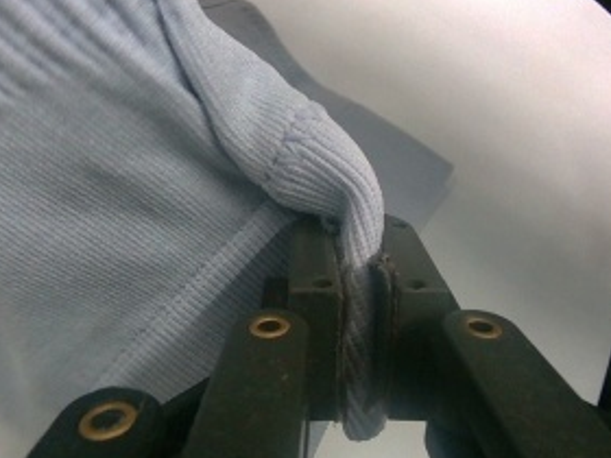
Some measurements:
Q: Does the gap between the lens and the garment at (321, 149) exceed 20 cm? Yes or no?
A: no
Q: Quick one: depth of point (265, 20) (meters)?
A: 0.236 m
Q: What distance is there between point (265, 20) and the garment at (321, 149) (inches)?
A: 6.2 in
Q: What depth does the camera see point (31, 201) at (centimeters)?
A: 13.9 cm
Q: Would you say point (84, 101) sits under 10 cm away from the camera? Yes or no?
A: no
